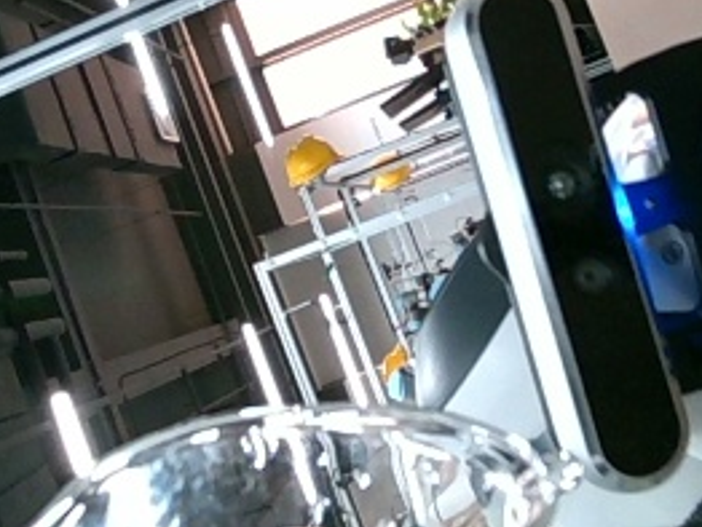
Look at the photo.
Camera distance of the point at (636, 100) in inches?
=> 9
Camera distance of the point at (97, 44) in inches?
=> 57
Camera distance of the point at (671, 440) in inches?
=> 9
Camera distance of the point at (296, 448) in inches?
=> 6
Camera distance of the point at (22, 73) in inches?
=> 57
